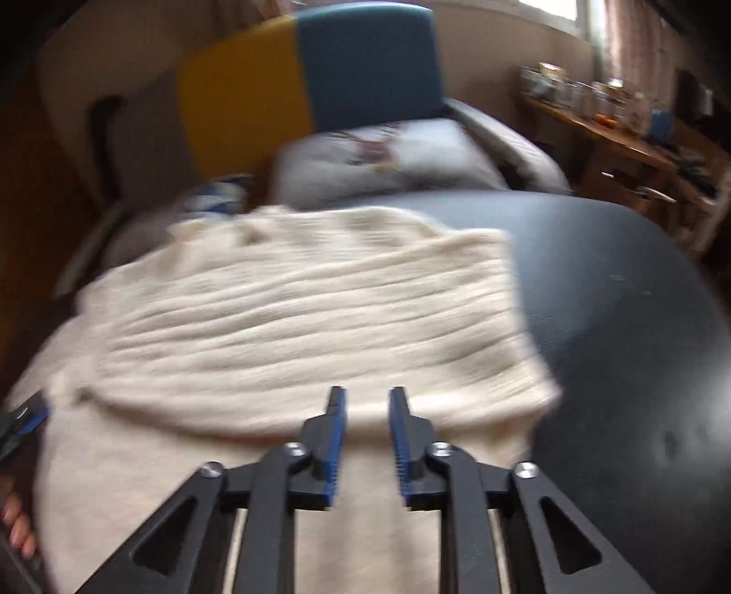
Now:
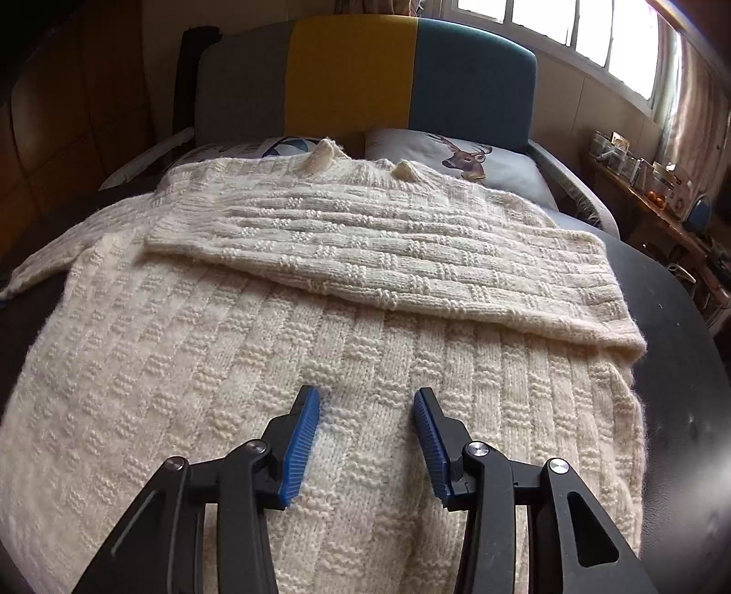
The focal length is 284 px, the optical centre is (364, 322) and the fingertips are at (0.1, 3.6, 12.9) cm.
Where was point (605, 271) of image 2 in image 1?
[491, 290]
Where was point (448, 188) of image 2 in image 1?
[299, 234]
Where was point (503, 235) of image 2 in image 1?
[350, 284]
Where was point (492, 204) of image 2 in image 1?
[350, 232]
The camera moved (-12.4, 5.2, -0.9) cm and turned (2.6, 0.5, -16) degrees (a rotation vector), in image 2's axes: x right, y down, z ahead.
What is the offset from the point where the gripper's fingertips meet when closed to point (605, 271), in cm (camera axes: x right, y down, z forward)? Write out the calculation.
In image 1: (491, 290)
Lens distortion: too large to triangulate
Depth ~ 17.4 cm
Right of the camera ~ 20.6 cm
Down from the camera ~ -4.3 cm
Offset = (right, down, depth) - fingertips = (20.6, -4.3, 17.4) - (0.1, 3.6, 12.9) = (20.5, -7.9, 4.5) cm
Would closing now pinch that exact spot? no
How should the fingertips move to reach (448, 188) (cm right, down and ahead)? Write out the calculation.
In image 1: (299, 234)
Lens distortion: too large to triangulate
Depth ~ 25.1 cm
Right of the camera ~ 8.4 cm
Down from the camera ~ -13.2 cm
Offset = (right, down, depth) - fingertips = (8.4, -13.2, 25.1) - (0.1, 3.6, 12.9) = (8.3, -16.8, 12.2) cm
Would closing now pinch that exact spot? no
